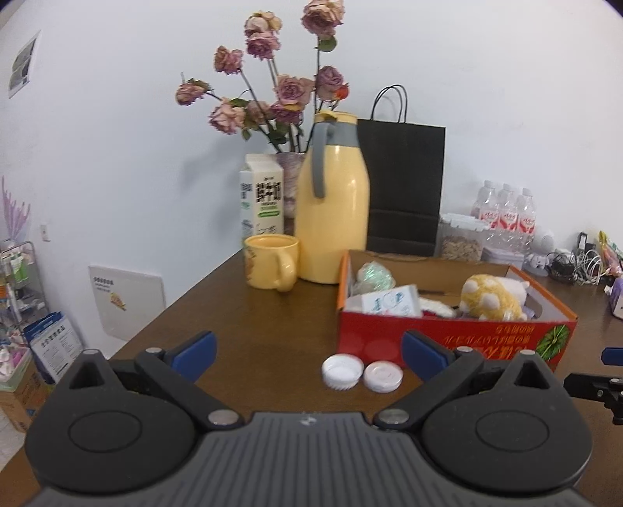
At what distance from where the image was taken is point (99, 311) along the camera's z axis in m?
1.03

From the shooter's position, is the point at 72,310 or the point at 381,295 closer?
the point at 381,295

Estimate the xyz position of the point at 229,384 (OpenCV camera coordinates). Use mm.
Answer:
(-83, 127, 275)

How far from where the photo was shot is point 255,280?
19.82 inches

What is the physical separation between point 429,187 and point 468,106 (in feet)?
0.96

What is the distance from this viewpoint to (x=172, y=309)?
413mm

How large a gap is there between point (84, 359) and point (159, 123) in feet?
3.00

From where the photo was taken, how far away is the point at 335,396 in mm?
265

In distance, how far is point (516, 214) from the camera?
2.039ft

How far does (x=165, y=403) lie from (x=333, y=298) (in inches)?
16.75

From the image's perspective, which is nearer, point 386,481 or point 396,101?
point 386,481

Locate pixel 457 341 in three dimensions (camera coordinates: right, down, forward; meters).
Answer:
(0.161, 0.087, 0.281)

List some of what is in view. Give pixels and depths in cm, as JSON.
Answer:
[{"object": "red cardboard box", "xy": [448, 335], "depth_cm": 28.0}, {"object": "yellow-and-white plush toy", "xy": [493, 298], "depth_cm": 29.8}, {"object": "small white carton", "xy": [391, 300], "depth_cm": 31.3}, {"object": "yellow mug", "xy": [273, 267], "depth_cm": 48.5}]

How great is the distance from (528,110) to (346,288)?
752 millimetres

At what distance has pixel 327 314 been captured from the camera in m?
0.43

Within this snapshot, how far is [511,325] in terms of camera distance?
26.5cm

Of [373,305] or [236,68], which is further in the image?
[236,68]

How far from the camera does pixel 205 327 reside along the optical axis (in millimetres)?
376
